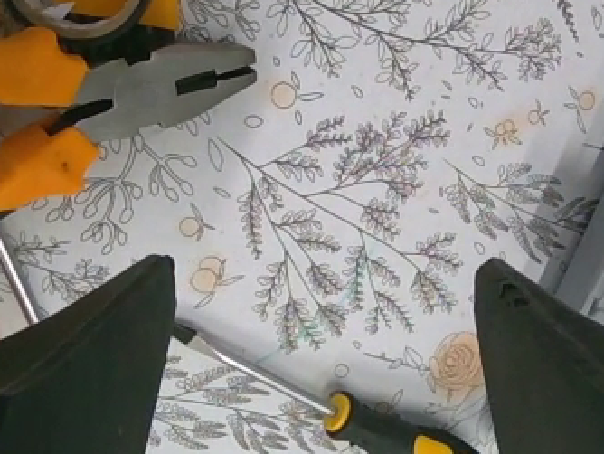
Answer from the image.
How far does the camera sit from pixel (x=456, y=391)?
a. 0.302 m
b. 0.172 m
a
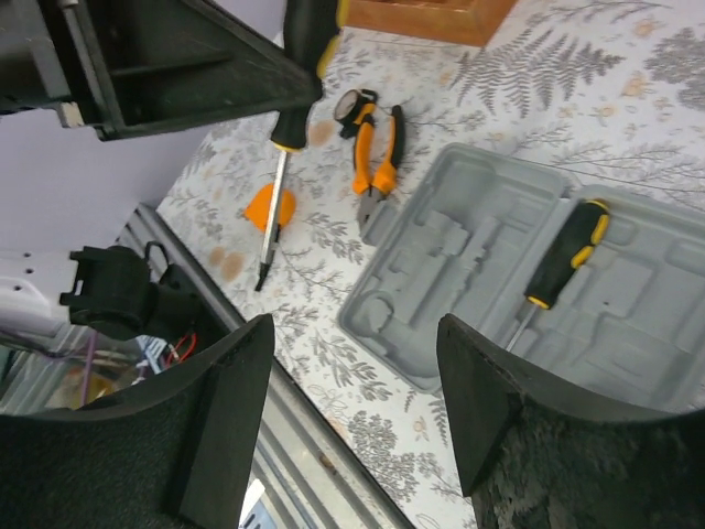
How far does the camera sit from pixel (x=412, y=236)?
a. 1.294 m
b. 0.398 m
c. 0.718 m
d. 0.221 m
b
